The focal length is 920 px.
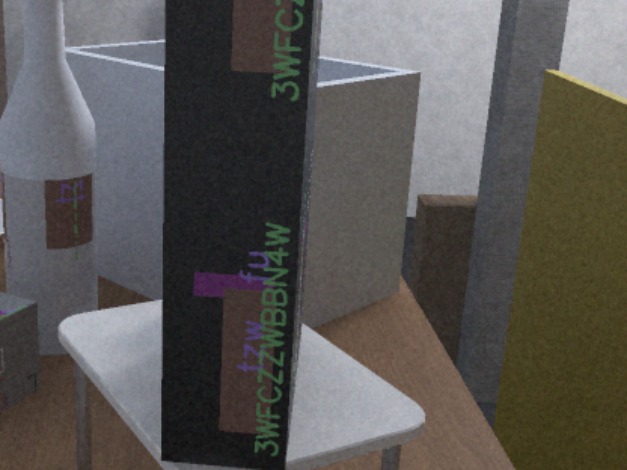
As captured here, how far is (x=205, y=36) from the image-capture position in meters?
0.349

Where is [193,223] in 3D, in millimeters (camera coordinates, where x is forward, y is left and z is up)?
(372, 49, 5)

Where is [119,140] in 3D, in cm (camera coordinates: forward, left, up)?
(85.8, 18.3, 8.9)

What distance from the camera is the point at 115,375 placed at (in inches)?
18.97

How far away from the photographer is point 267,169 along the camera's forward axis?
364 millimetres

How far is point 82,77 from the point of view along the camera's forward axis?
876 mm

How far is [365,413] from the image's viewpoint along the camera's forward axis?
1.521 feet

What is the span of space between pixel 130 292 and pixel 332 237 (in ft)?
0.693

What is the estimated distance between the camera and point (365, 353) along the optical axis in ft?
2.609

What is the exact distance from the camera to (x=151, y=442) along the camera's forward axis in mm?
424

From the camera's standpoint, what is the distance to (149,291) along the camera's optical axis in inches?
34.47
